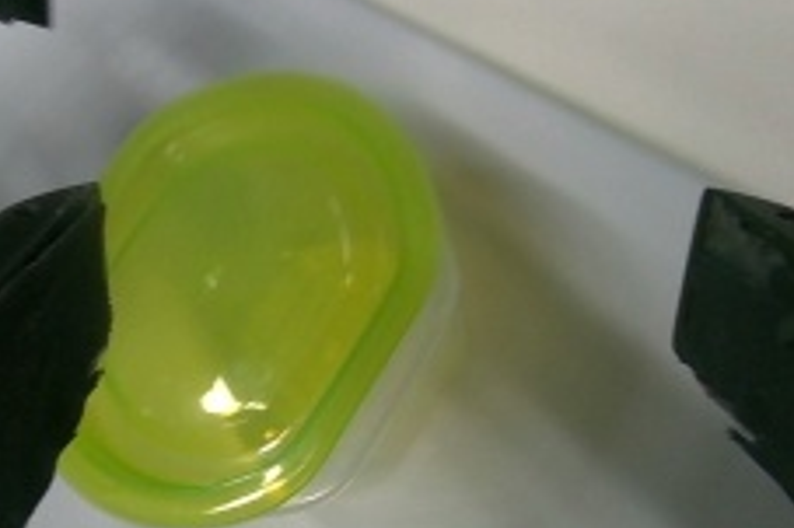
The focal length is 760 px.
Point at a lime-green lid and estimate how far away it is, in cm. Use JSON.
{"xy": [274, 222], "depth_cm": 16.8}
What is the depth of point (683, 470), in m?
0.158
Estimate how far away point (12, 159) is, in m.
0.340
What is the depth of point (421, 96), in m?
0.240
